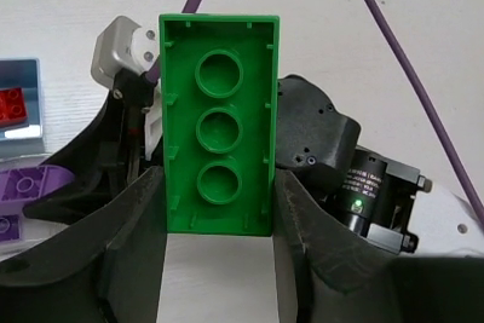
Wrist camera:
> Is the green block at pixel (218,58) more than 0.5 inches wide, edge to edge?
yes
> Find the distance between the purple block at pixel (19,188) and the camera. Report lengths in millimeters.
The purple block at pixel (19,188) sits about 420 millimeters away.
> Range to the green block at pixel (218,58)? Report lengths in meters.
That's 0.133 meters.
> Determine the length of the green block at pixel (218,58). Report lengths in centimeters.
My estimate is 6.5 centimeters.
